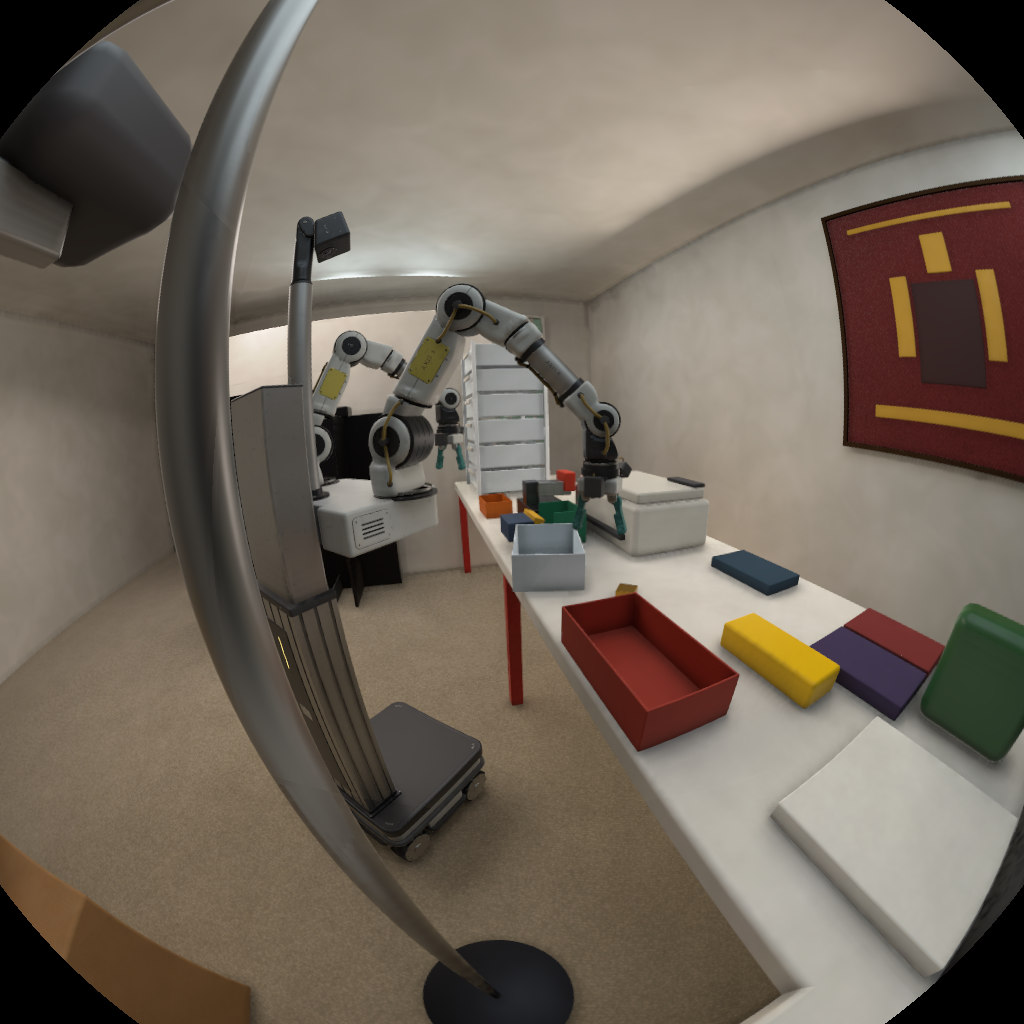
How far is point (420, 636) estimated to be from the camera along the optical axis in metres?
2.13

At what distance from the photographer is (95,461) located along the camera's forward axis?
7.009 ft

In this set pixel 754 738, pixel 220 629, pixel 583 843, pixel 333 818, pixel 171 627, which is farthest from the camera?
pixel 171 627

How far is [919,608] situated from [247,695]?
2285mm

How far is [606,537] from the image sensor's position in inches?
55.55

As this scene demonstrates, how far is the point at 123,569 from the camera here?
99.22 inches

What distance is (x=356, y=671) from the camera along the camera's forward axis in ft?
5.79

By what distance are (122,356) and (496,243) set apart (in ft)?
13.87

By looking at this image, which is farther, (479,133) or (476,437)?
(476,437)

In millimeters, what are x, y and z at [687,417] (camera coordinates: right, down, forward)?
(1433, -771, 2829)

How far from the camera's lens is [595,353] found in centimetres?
423.9

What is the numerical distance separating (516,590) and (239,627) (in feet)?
3.24

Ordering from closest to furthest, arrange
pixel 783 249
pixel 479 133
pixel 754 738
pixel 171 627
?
pixel 754 738 → pixel 479 133 → pixel 783 249 → pixel 171 627

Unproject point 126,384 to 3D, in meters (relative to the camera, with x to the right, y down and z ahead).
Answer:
(-4.333, -1.433, 2.538)

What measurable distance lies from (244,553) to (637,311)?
394.4 centimetres

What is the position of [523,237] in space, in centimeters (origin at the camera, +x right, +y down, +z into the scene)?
(9.0, -215.5, 246.2)

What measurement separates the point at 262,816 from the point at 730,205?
12.841ft

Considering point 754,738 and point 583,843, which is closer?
point 754,738

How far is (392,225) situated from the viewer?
207.6 cm

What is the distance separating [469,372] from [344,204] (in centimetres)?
145.4

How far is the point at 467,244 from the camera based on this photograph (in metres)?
2.55

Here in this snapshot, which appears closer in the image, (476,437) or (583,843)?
(583,843)

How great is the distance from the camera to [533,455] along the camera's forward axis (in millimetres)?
2345
